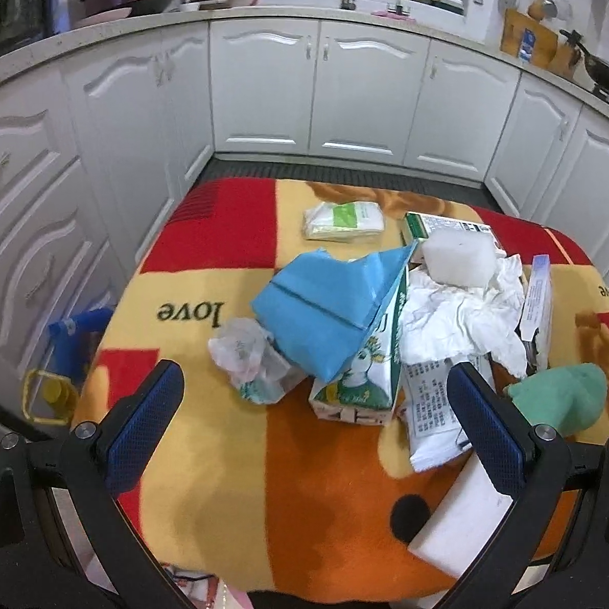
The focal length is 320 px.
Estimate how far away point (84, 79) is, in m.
0.396
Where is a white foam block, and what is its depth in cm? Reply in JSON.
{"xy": [458, 257], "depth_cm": 23.0}
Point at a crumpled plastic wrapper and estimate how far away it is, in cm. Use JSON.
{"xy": [249, 359], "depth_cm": 19.0}
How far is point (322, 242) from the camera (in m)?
0.304
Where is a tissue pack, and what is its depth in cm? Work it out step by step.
Position in the image: (343, 219)
Edges: (304, 222), (384, 221)
Size in pixels = sqrt((384 - 304)**2 + (222 - 221)**2) = 80 px
Physical size ~ 7.9 cm
Distance from the camera = focal length * physical size / size in pixels = 320 * 7.9 / 80 = 31.6 cm
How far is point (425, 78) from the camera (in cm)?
109.2
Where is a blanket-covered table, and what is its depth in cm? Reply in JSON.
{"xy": [320, 482], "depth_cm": 16.2}
